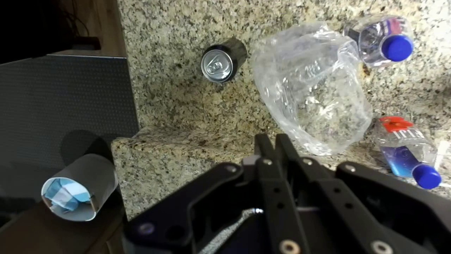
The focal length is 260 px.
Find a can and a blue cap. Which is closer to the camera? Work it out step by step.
Can: at (224, 55), depth ≈ 41.8 cm
Blue cap: at (396, 48), depth ≈ 30.7 cm
Depths: 30.7 < 41.8
Closer: blue cap
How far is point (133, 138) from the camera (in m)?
0.58
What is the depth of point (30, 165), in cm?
200.0
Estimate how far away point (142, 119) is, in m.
0.66
